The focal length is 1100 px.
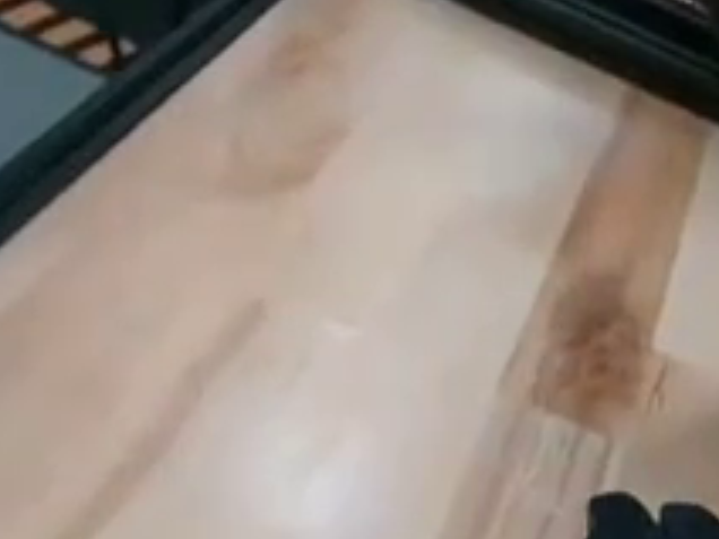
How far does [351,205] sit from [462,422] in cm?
10.4

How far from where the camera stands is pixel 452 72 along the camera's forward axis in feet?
1.653

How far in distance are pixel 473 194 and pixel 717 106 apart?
165mm

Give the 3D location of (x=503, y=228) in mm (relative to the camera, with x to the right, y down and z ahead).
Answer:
(56, -16, 427)

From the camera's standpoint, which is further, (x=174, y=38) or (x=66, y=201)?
(x=174, y=38)

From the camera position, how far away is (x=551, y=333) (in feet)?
1.270

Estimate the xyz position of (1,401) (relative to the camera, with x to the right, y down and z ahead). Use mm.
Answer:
(-93, 36, 317)

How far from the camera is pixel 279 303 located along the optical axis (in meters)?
0.368

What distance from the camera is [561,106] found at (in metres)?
0.507

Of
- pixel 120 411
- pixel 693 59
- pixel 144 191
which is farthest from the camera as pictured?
pixel 693 59

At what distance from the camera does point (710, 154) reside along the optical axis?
0.511 m

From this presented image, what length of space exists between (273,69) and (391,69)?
0.178 ft

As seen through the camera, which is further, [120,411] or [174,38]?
[174,38]

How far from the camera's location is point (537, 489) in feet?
1.091

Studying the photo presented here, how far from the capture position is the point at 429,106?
0.477m

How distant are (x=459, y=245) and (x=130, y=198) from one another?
114 millimetres

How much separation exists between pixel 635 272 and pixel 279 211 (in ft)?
0.454

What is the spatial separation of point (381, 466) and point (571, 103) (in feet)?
0.807

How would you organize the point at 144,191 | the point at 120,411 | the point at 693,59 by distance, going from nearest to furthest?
the point at 120,411, the point at 144,191, the point at 693,59

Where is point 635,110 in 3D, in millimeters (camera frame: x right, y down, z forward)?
(132, -77, 523)

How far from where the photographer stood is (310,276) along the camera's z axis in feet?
1.252

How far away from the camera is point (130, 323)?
348mm
